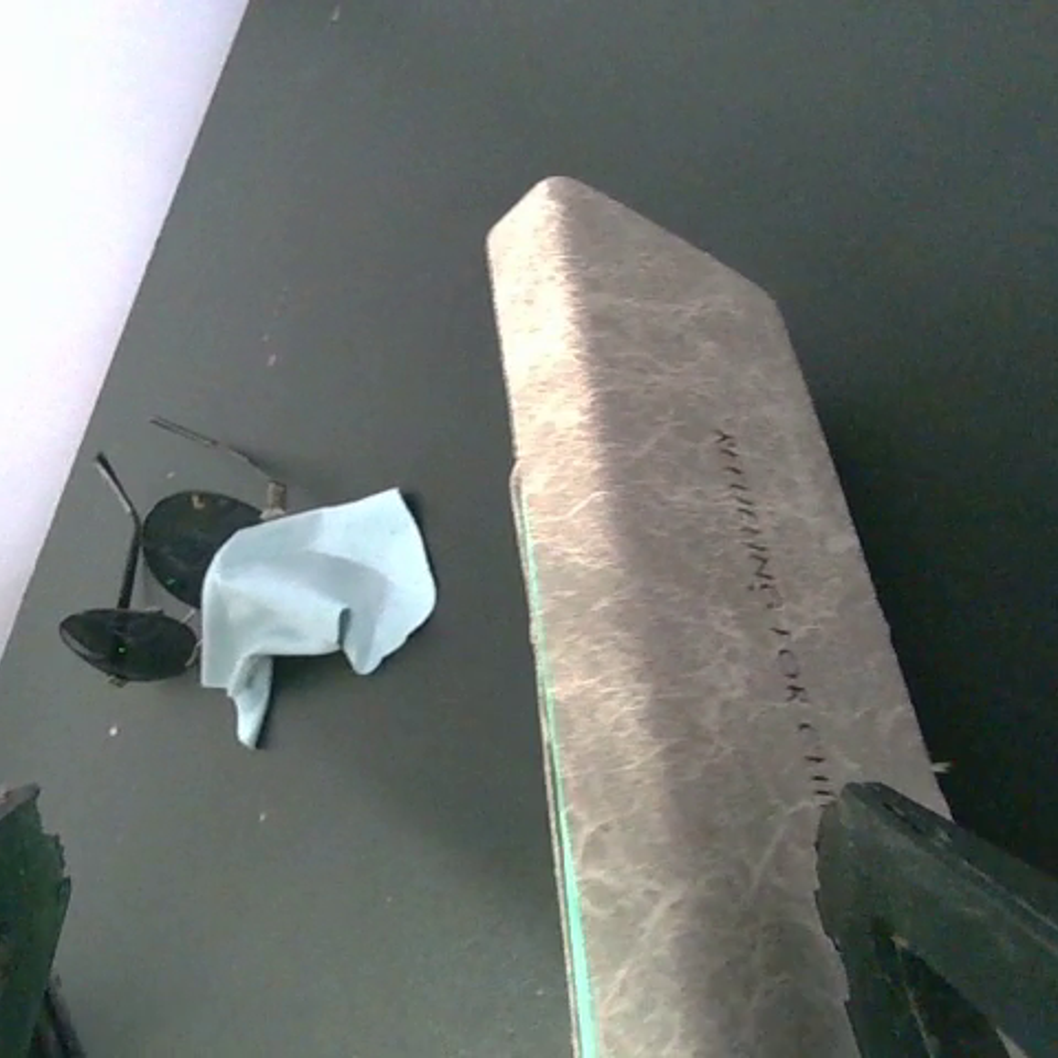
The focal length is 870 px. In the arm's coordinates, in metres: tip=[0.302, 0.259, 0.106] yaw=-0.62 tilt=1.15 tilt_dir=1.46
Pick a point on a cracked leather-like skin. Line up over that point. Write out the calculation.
Cracked leather-like skin: pixel (719, 677)
Where the gripper would land: (552, 847)
Gap right in the picture ≈ 0.018 m
Gap up in the picture ≈ 0.021 m
Picture right, in the arm's axes = (cos(yaw), sin(yaw)) = (cos(-0.62), sin(-0.62)) = (0.814, -0.581)
Picture up, in the arm's axes = (-sin(yaw), cos(yaw)) = (0.581, 0.814)
Move = gap right × picture right + gap up × picture up = 0.018 × (0.814, -0.581) + 0.021 × (0.581, 0.814) = (0.027, 0.007) m
Target = tip + move = (0.302, 0.259) + (0.027, 0.007) = (0.329, 0.266) m
Distance to move = √(0.027² + 0.007²) = 0.028 m
Lined up to begin with (within 0.02 m)? 0.028 ≥ 0.02, so no
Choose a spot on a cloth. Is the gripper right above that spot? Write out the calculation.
Cloth: pixel (331, 578)
Where the gripper would land: (552, 847)
Gap right in the picture ≈ -0.149 m
Gap up in the picture ≈ 0.107 m
Picture right, in the arm's axes = (cos(yaw), sin(yaw)) = (cos(-0.62), sin(-0.62)) = (0.814, -0.581)
Picture up, in the arm's axes = (-sin(yaw), cos(yaw)) = (0.581, 0.814)
Move = gap right × picture right + gap up × picture up = -0.149 × (0.814, -0.581) + 0.107 × (0.581, 0.814) = (-0.059, 0.174) m
Target = tip + move = (0.302, 0.259) + (-0.059, 0.174) = (0.243, 0.433) m
Distance to move = √((-0.059)² + 0.174²) = 0.184 m
Lined up (within 0.02 m)? 0.184 ≥ 0.02, so no
